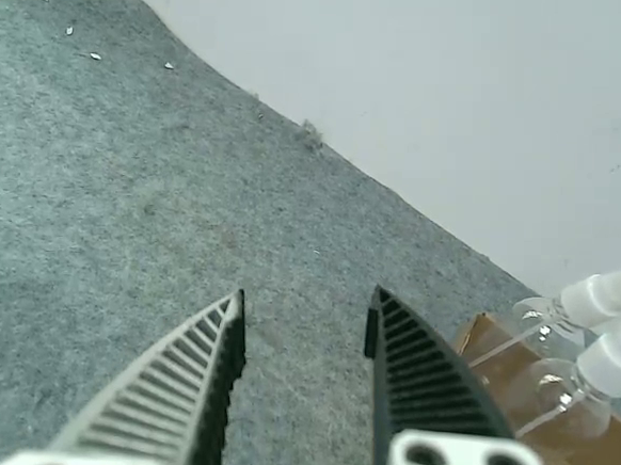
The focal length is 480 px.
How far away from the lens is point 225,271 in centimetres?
36.0

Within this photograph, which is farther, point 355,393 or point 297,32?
point 297,32

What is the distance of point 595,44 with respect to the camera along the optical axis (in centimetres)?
43.2

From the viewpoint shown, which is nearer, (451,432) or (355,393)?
(451,432)

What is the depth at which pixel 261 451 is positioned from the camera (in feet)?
0.89

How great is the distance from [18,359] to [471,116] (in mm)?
448

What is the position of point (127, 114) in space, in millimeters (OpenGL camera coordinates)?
(-166, 107, -436)

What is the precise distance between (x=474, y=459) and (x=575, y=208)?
0.49 metres

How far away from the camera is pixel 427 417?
86 millimetres

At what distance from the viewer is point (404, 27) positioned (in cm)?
50.1

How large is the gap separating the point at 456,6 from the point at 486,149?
143mm

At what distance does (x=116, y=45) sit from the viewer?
1.660 feet

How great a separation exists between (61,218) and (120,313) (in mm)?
86

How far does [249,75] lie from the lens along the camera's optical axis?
1.913 ft

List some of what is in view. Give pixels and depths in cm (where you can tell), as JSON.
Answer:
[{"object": "cardboard box", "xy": [483, 339]}, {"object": "table", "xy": [121, 195], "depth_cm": 36.7}]

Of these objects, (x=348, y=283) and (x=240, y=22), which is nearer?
(x=348, y=283)

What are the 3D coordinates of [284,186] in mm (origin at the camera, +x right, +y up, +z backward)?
(-25, 45, -464)

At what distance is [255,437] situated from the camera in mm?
275
